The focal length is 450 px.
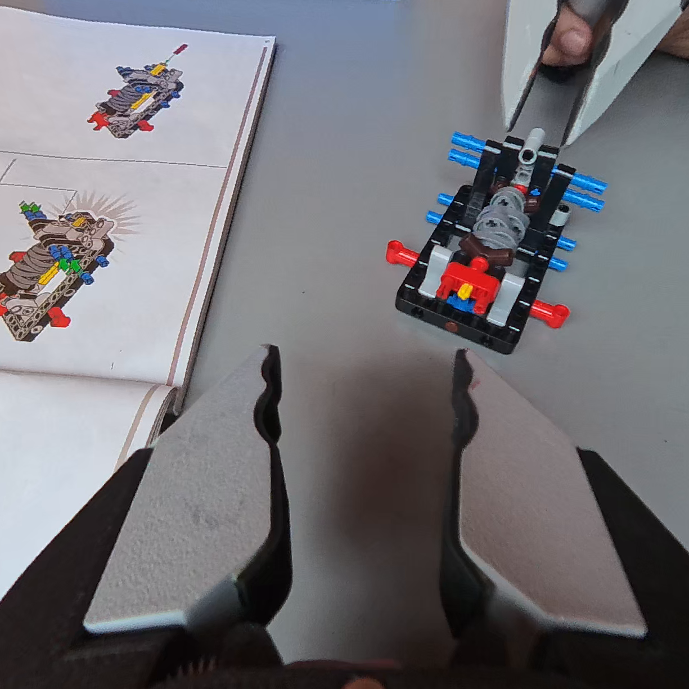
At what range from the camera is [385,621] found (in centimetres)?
13.9

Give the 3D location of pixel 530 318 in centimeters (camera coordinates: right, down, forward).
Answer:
(8.7, -1.0, 20.7)

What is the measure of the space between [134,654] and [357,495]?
0.369 ft

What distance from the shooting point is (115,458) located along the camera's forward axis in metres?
0.15

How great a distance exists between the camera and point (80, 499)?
0.493ft

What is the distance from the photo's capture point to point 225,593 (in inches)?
2.49

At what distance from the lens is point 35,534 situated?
146mm

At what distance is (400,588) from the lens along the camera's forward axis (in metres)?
0.14

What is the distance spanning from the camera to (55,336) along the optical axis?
0.20 meters

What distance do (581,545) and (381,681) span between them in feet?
0.13

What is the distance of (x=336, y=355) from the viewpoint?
196 mm

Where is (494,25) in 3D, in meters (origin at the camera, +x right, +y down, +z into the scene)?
(0.110, -0.226, 0.351)

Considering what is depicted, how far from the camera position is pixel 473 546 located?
2.67 inches

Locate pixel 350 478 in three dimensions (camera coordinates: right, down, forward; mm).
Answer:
(3, 52, 166)
